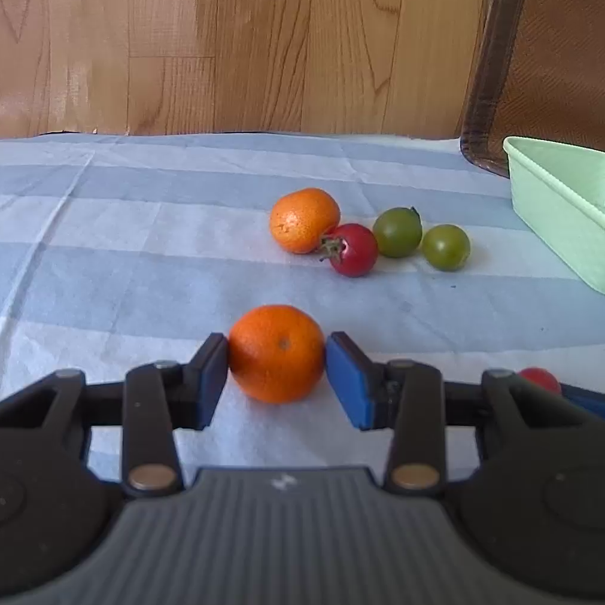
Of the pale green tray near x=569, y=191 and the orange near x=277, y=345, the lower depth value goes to the orange.
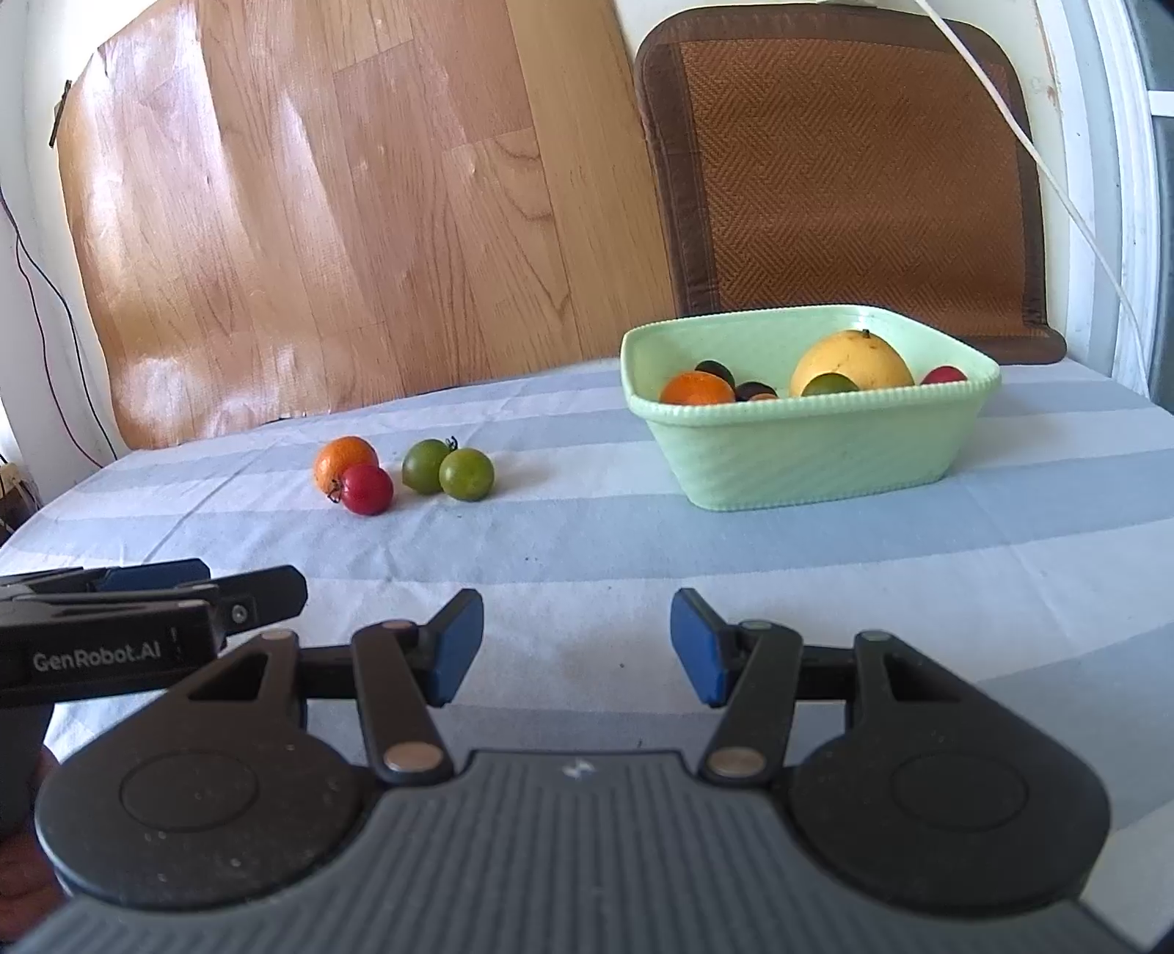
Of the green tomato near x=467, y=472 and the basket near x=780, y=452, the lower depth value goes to the basket.
